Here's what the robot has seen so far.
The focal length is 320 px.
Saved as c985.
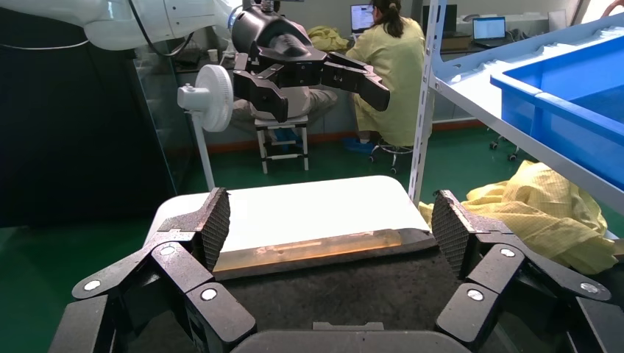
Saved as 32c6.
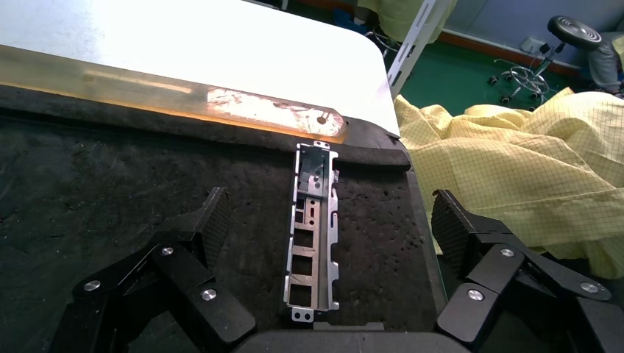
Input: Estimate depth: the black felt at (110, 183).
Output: About 0.22 metres from the camera.
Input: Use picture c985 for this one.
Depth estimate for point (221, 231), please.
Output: Around 0.14 metres.
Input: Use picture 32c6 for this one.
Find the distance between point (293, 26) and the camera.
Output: Looks like 0.46 metres.
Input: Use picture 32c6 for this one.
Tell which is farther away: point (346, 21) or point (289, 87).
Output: Point (346, 21) is the farther one.
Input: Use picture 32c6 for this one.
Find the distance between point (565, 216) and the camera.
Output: Around 0.34 metres.
